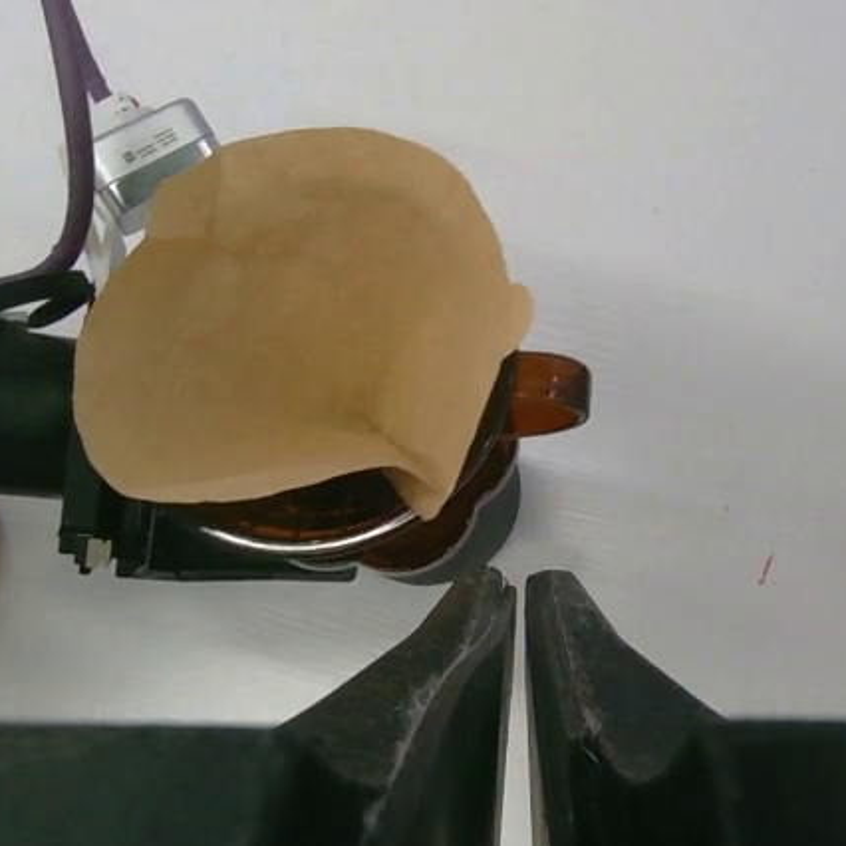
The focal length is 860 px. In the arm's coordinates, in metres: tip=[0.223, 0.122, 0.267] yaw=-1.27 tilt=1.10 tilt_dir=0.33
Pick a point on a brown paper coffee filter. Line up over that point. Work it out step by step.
Brown paper coffee filter: pixel (306, 322)
Where the gripper would land: (556, 635)
Gap right in the picture ≈ -0.052 m
Gap up in the picture ≈ 0.063 m
Picture right, in the arm's axes = (cos(yaw), sin(yaw)) = (cos(-1.27), sin(-1.27)) = (0.296, -0.955)
Picture up, in the arm's axes = (-sin(yaw), cos(yaw)) = (0.955, 0.296)
Move = gap right * picture right + gap up * picture up = -0.052 * (0.296, -0.955) + 0.063 * (0.955, 0.296) = (0.045, 0.068) m
Target = tip + move = (0.223, 0.122) + (0.045, 0.068) = (0.268, 0.190) m
Length of the move = sqrt(0.045^2 + 0.068^2) = 0.082 m
Lined up before the move (within 0.02 m)? 0.082 >= 0.02, so no
